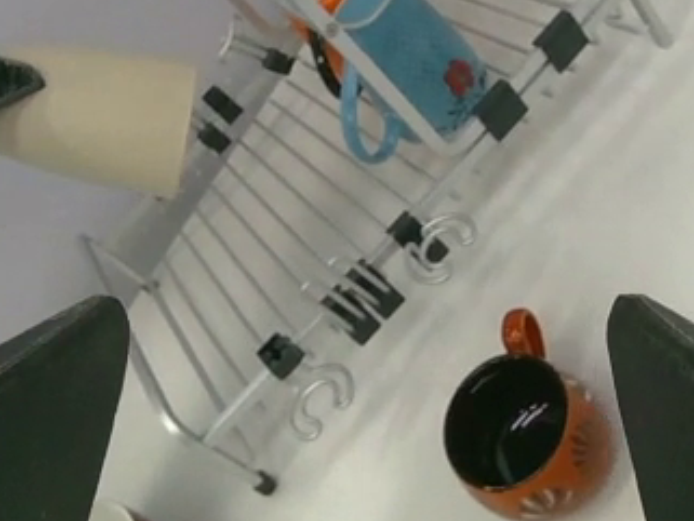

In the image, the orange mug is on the right.
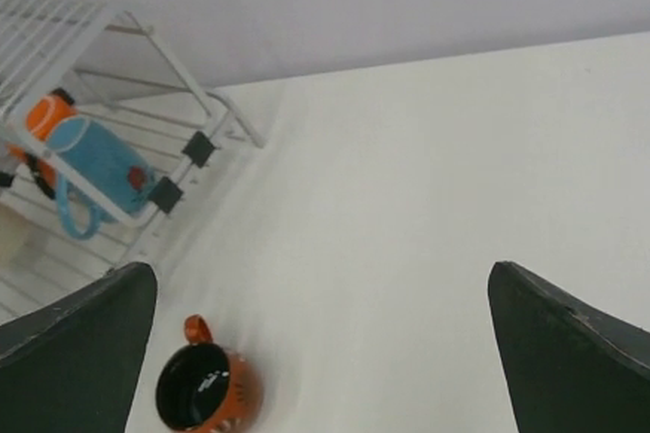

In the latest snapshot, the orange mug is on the left.
